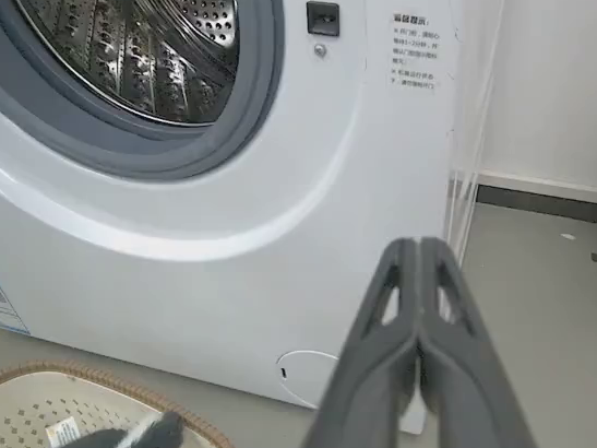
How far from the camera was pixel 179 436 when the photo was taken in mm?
503

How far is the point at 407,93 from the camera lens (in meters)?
0.354

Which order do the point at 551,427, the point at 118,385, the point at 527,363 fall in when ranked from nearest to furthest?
the point at 118,385
the point at 551,427
the point at 527,363

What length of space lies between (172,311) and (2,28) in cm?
32.3

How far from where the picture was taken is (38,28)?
0.602m

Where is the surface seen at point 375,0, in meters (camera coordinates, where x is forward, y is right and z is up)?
(0.327, 0.047, 0.137)

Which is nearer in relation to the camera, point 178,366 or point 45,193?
point 45,193

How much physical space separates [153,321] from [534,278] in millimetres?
565

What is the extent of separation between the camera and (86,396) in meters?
0.584

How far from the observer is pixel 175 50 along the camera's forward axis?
1.962 ft

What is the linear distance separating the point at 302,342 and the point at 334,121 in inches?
10.00

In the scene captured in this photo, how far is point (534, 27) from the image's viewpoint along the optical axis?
762 millimetres

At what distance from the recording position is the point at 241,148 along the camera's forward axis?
47.3 cm

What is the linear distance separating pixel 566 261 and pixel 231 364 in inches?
22.34

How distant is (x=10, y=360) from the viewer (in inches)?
31.45

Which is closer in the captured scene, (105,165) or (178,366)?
(105,165)

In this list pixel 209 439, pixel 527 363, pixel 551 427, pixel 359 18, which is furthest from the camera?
pixel 527 363

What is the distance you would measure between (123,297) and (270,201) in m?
0.243

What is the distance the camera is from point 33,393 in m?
0.596

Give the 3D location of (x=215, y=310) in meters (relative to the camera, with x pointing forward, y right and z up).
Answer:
(0.588, -0.084, -0.090)

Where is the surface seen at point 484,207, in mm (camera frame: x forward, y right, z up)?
(978, 349, 33)

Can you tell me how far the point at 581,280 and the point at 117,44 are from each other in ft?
2.374

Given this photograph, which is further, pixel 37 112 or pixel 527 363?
pixel 527 363
